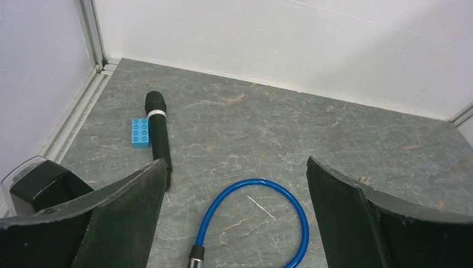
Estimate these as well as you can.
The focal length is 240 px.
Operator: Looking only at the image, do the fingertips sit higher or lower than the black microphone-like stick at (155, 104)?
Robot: lower
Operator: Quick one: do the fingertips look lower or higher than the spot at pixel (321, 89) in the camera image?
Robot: lower
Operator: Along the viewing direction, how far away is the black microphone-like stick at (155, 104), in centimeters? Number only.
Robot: 51.4
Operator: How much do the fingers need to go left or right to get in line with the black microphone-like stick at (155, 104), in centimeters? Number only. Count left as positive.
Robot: +17.8
